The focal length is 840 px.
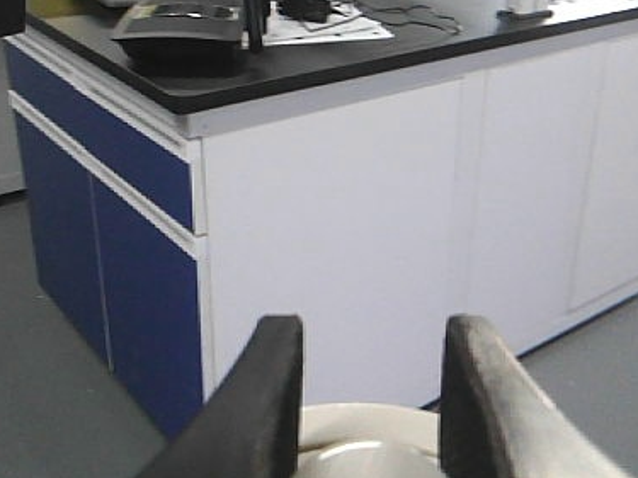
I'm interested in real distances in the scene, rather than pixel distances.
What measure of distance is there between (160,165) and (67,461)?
656 mm

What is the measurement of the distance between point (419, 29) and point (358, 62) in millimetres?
224

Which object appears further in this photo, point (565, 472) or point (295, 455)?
point (295, 455)

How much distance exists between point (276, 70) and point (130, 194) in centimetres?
34.8

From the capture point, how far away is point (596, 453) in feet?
0.281

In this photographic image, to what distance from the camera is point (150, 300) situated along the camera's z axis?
4.688 feet

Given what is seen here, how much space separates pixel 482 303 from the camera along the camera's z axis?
1668 mm

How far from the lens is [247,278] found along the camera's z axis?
4.196ft

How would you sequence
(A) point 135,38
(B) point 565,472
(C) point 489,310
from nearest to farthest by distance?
(B) point 565,472, (A) point 135,38, (C) point 489,310

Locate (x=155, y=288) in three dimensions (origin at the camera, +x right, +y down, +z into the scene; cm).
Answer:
(-26.3, 7.8, 139.7)

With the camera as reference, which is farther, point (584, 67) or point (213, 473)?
point (584, 67)

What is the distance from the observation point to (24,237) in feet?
7.788

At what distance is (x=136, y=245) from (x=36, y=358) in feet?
1.977

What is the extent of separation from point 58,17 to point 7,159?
1.185 meters

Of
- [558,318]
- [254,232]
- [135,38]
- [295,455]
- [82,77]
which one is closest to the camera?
[295,455]

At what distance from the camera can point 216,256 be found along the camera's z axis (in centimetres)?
123.6

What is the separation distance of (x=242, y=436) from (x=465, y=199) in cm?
145.1

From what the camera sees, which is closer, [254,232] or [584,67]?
[254,232]

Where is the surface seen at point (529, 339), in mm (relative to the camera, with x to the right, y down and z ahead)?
(455, 217, 1826)

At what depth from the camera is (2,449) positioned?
1.624m

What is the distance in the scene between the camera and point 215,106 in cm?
111.2

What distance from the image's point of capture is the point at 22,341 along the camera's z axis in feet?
6.338

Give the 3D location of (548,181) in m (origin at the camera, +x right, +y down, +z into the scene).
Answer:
(0.452, -0.114, 1.640)
